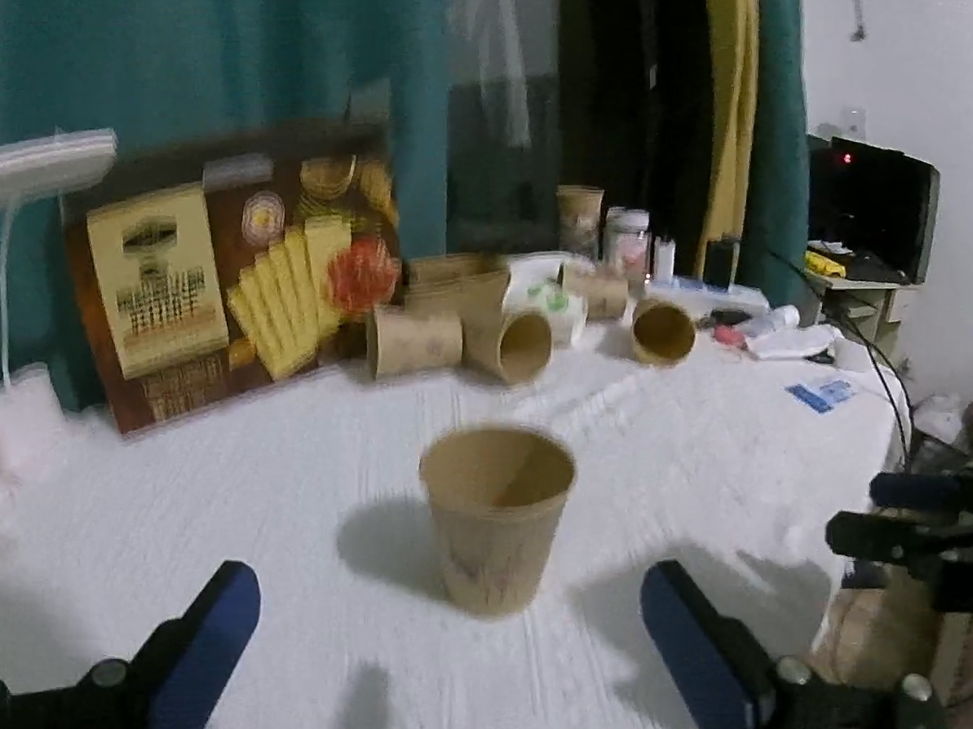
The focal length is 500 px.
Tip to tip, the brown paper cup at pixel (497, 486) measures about 3.8 in.
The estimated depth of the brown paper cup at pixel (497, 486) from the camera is 10.8 in.
